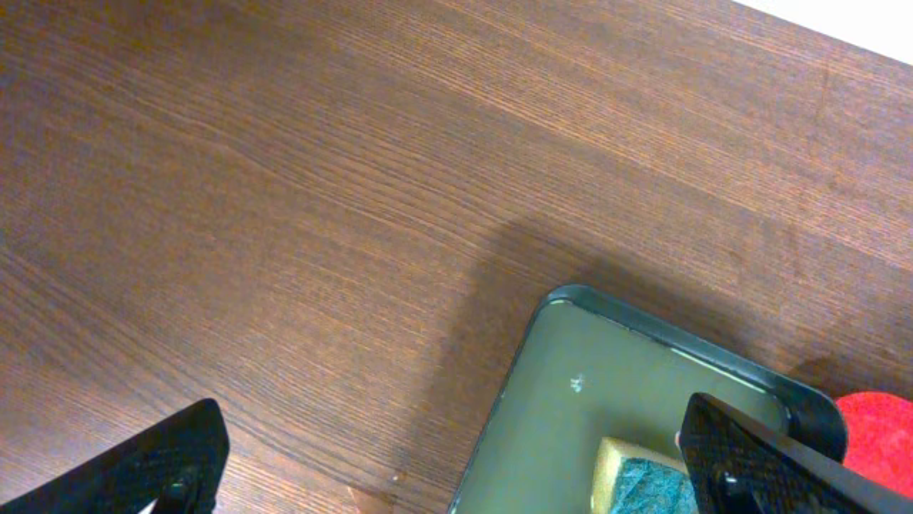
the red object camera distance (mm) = 290
